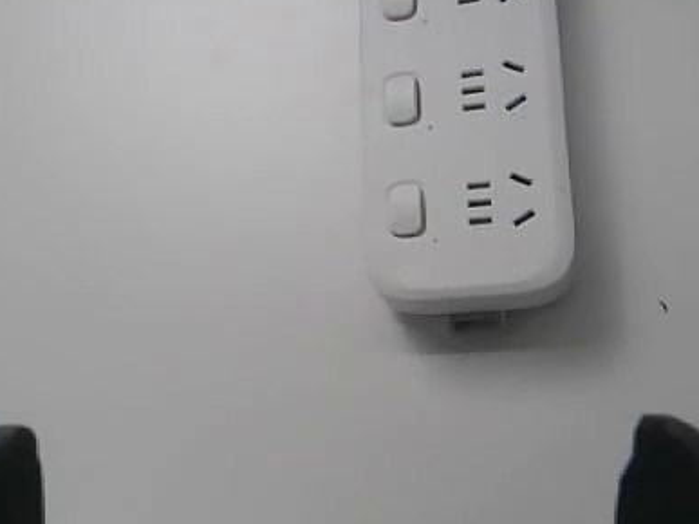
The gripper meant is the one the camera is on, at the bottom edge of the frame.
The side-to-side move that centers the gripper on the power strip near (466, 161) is 4.8 cm to the right.
